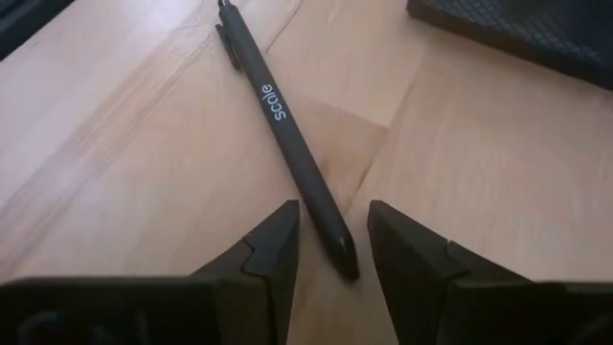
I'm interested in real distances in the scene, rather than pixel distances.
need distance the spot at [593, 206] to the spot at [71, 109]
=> About 8 inches.
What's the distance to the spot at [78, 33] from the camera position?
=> 5 inches.
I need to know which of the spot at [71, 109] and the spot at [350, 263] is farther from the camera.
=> The spot at [71, 109] sits farther back.
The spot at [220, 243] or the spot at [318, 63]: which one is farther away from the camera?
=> The farther one is the spot at [318, 63].
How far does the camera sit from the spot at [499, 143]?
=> Depth: 4 inches.
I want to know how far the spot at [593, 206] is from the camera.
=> It's about 4 inches away.
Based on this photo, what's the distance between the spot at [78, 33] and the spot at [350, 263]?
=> ~6 inches
